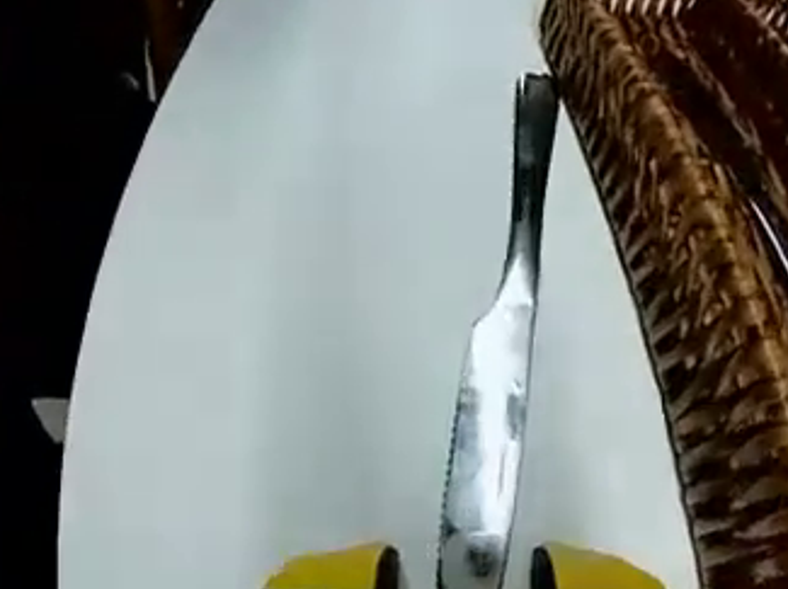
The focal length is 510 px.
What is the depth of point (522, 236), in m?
0.17
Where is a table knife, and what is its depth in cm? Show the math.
Position in the image: (490, 389)
Edge pixels: (462, 377), (527, 385)
Size in pixels = √((527 - 462)² + (385 - 377)²) = 65 px
Physical size ≈ 1.9 cm
Distance = focal length × physical size / size in pixels = 510 × 1.9 / 65 = 14.9 cm
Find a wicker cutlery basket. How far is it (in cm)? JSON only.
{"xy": [687, 275], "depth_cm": 12.1}
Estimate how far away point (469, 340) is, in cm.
15.2
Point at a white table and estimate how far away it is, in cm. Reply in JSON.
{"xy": [284, 241], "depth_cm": 17.1}
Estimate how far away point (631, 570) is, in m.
0.10
